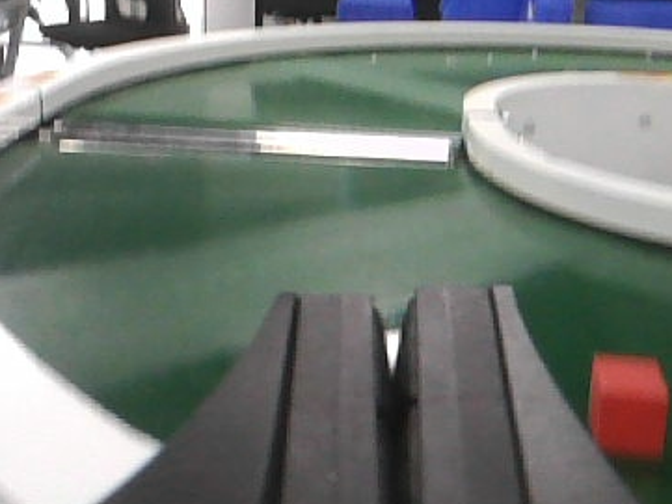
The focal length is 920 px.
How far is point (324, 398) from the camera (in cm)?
9.7
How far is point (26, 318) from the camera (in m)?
0.602
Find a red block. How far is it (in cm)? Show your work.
Pixel: (630, 391)
Edge pixels: (623, 458), (634, 356)
Span in pixels = √((634 − 623)² + (458 − 356)²) = 103 px
Real span ≈ 5.5 cm
Distance from the camera = focal length × real span ÷ span in pixels = 920 × 5.5 ÷ 103 = 49.1 cm
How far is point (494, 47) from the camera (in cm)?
183.2
